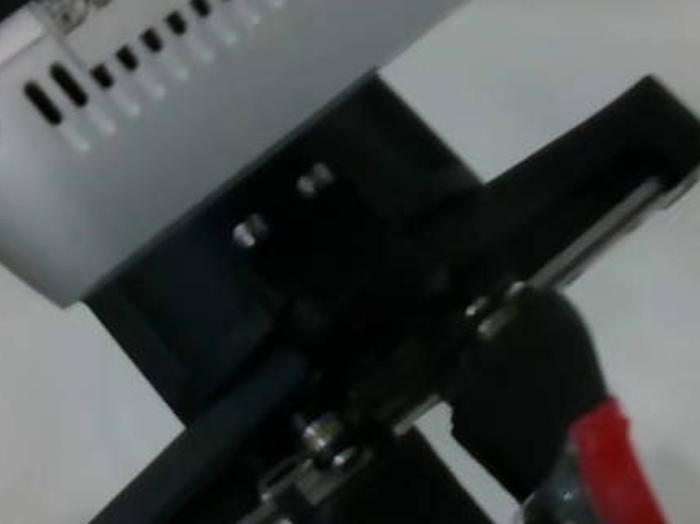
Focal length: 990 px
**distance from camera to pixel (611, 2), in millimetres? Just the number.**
469

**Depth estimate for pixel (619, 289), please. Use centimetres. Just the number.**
36

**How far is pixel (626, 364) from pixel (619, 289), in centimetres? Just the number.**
3

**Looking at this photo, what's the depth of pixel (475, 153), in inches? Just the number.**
17

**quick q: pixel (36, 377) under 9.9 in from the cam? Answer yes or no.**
no

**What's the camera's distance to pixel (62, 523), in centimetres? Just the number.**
44

